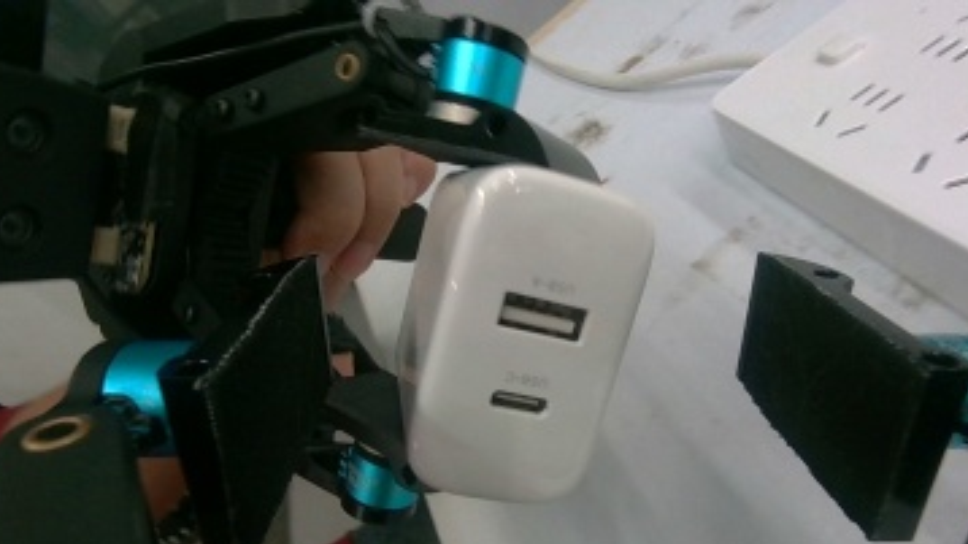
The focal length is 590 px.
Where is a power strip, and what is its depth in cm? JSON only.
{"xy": [893, 120], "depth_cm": 18.1}
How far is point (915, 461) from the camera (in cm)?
7.8
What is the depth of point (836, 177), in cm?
18.1
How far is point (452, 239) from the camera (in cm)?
9.8
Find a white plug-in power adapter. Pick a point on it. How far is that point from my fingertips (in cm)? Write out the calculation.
Where the fingertips would meet: at (534, 369), depth ≈ 11.2 cm
White plug-in power adapter: at (534, 253), depth ≈ 9.7 cm
Forward = object depth - fingertip depth = 9.7 - 11.2 = -1.5 cm
Right of the fingertips ≈ -0.1 cm
Down from the fingertips ≈ -2.0 cm
Straight-line distance = √(forward² + right² + down²) = √((-1.5)² + (-0.1)² + (-2.0)²) = 2.5 cm
